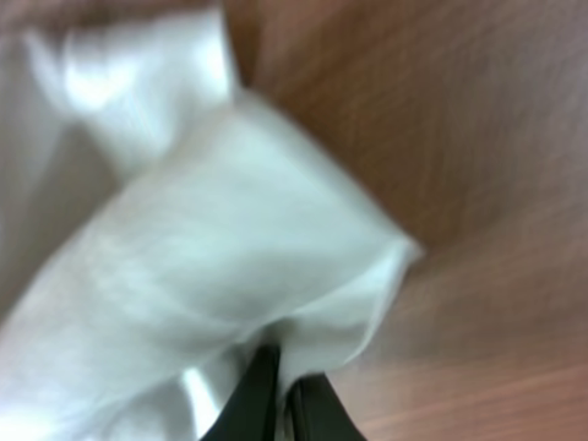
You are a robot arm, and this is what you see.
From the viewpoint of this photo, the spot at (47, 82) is 9.2 cm away.
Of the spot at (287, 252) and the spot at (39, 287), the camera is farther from the spot at (39, 287).
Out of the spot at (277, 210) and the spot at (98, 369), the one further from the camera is the spot at (98, 369).
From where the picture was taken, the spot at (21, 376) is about 11.3 cm away.
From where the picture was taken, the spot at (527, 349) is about 9.0 cm away.
